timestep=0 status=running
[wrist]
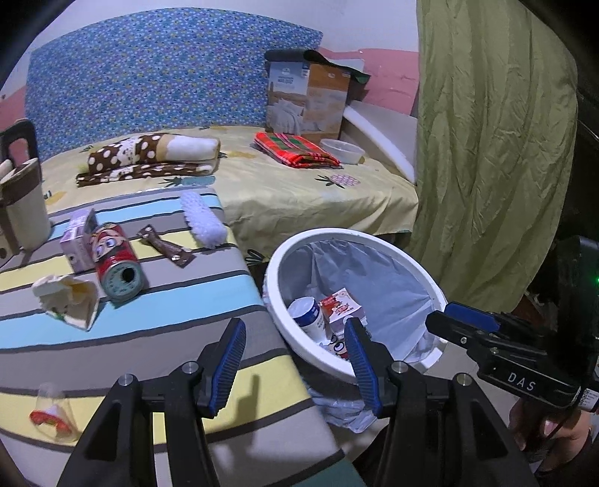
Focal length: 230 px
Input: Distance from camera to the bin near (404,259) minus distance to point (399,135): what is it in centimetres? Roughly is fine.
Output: -60
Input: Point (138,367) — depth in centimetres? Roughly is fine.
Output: 14
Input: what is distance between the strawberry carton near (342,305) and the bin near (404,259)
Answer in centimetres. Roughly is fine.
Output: 12
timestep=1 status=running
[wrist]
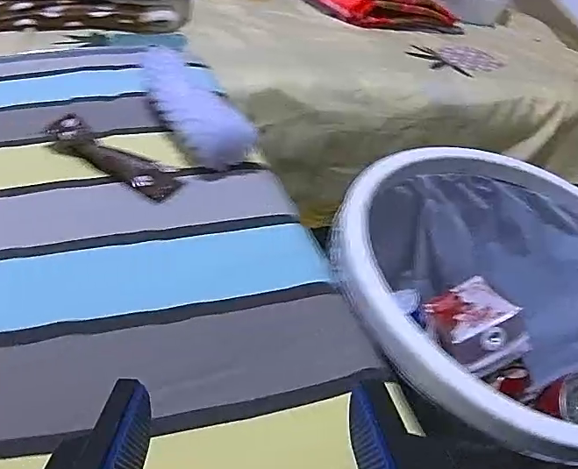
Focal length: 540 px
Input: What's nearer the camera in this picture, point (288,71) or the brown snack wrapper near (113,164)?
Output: brown snack wrapper near (113,164)
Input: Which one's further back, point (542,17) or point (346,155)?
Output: point (542,17)
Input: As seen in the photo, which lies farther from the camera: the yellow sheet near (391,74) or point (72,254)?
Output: yellow sheet near (391,74)
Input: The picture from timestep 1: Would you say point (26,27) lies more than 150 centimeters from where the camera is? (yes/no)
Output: No
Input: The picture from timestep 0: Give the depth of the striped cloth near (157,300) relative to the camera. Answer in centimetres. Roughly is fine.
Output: 20
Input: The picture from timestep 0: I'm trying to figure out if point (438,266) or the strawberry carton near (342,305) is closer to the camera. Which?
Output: strawberry carton near (342,305)
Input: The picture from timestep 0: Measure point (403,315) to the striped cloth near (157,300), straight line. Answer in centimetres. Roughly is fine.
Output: 33
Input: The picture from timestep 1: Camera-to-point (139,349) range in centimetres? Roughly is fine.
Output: 20
